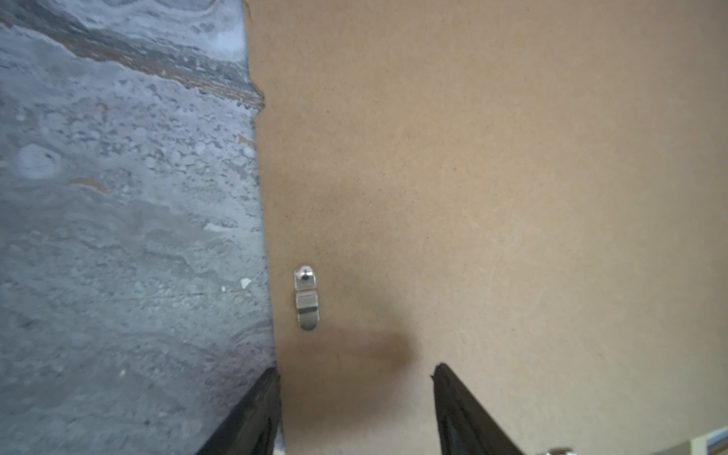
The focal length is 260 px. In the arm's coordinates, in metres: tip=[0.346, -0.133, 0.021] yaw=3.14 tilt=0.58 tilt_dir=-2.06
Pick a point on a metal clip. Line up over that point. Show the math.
Metal clip: pixel (306, 297)
Spot straight below the gripper: (347, 367)
Gap right in the image ≈ -0.017 m
Gap up in the image ≈ 0.028 m
Image right, in the arm's axes = (cos(yaw), sin(yaw)) = (cos(3.14), sin(3.14)) = (-1.000, 0.002)
Image up, in the arm's axes = (-sin(yaw), cos(yaw)) = (-0.002, -1.000)
Move = gap right × image right + gap up × image up = -0.017 × (-1.000, 0.002) + 0.028 × (-0.002, -1.000) = (0.017, -0.028) m
New position = tip + move = (0.346, -0.133) + (0.017, -0.028) = (0.363, -0.161) m
Length of the move = √(0.017² + (-0.028)²) = 0.033 m
Already lined up (within 0.02 m)? 0.033 ≥ 0.02, so no
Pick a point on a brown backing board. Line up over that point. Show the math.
Brown backing board: pixel (472, 157)
Spot straight below the gripper: (347, 367)
Gap right in the image ≈ 0.051 m
Gap up in the image ≈ 0.081 m
Image right, in the arm's axes = (cos(yaw), sin(yaw)) = (cos(3.14), sin(3.14)) = (-1.000, 0.002)
Image up, in the arm's axes = (-sin(yaw), cos(yaw)) = (-0.002, -1.000)
Move = gap right × image right + gap up × image up = 0.051 × (-1.000, 0.002) + 0.081 × (-0.002, -1.000) = (-0.051, -0.081) m
New position = tip + move = (0.346, -0.133) + (-0.051, -0.081) = (0.295, -0.214) m
Length of the move = √((-0.051)² + (-0.081)²) = 0.096 m
Already lined up (within 0.02 m)? 0.096 ≥ 0.02, so no
